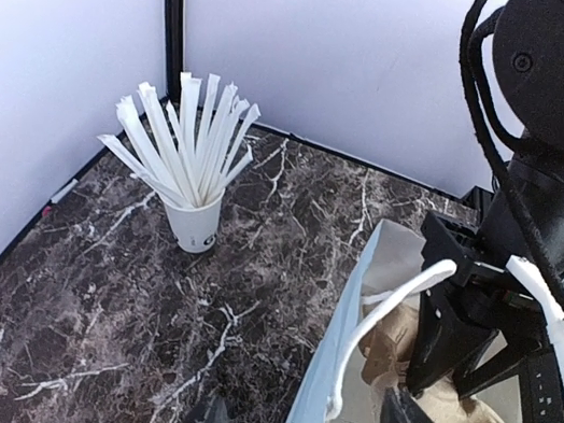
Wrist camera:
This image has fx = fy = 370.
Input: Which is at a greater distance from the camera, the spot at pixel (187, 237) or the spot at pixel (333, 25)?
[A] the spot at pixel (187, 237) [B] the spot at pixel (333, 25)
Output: B
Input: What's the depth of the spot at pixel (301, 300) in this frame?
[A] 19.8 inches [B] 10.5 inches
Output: A
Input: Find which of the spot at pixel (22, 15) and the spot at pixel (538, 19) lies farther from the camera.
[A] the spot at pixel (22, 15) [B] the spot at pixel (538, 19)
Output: A
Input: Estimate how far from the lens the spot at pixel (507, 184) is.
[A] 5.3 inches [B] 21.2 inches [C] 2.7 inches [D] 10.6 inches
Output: A
